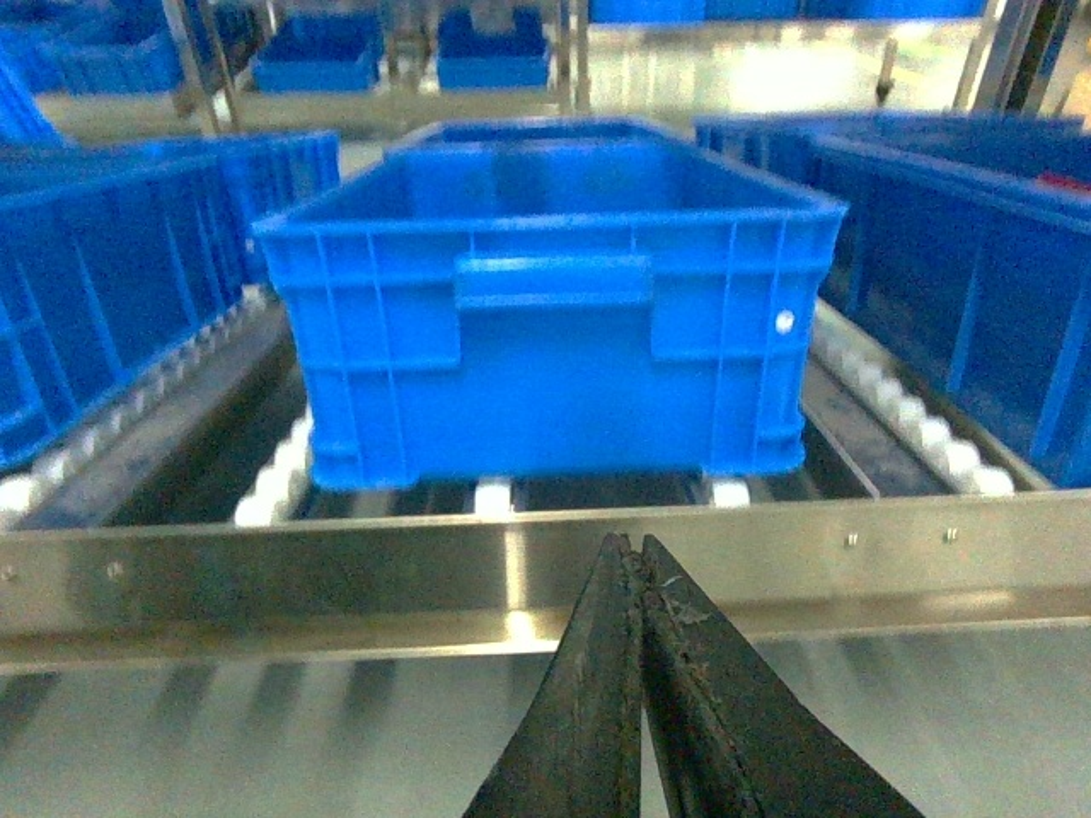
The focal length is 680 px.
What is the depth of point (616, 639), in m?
0.077
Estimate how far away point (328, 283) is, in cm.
36.3
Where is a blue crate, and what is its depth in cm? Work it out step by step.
Pixel: (532, 307)
Edges: (292, 321), (813, 301)
Size in the image = √((813 − 292)² + (321 − 301)²) = 521 px
True size ≈ 29.2 cm
Depth = focal length × true size ÷ size in the image = 680 × 29.2 ÷ 521 = 38.1 cm
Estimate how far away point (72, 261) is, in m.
0.525
